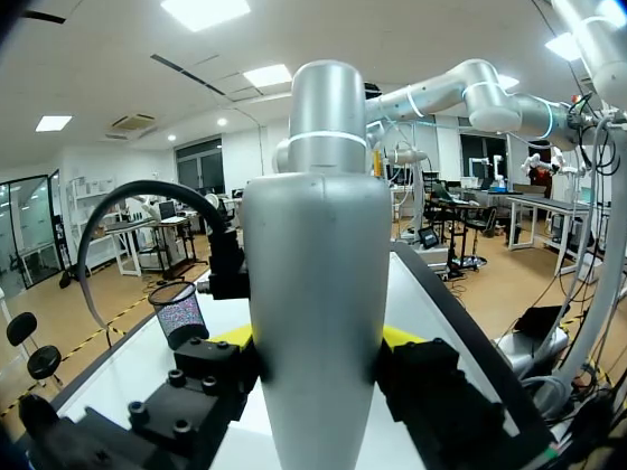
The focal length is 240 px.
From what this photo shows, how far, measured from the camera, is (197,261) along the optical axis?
326.6 centimetres

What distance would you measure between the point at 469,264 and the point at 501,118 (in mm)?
2262

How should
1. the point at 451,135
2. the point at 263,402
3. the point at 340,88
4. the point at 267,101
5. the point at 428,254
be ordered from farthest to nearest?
1. the point at 451,135
2. the point at 267,101
3. the point at 428,254
4. the point at 340,88
5. the point at 263,402

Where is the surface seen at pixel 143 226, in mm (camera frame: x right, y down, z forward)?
(-2314, -128, 2626)

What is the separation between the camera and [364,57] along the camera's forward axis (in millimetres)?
2434

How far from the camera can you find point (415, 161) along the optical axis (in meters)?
2.00

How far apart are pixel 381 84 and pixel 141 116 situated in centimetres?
423.4

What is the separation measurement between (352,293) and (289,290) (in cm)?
2.1

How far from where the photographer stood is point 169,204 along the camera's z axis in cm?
270.1

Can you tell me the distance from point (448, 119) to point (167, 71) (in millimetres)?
5702

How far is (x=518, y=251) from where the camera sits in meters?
2.42

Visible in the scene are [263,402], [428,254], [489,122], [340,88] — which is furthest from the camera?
[428,254]

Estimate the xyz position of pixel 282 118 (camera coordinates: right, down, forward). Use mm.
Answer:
(-709, -2658, 4885)

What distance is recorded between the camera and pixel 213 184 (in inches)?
218.90

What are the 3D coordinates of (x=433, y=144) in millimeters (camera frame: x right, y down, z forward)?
(2776, -2116, 4708)

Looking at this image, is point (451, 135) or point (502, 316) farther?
point (451, 135)

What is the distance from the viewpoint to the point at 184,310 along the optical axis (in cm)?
31.0

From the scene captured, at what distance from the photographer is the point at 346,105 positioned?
0.25 m

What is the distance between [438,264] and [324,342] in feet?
7.64

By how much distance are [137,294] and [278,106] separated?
13.082 feet

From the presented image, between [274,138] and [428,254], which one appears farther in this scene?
[274,138]

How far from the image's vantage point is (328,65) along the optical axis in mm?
244

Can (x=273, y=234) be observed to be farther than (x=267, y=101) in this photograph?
No
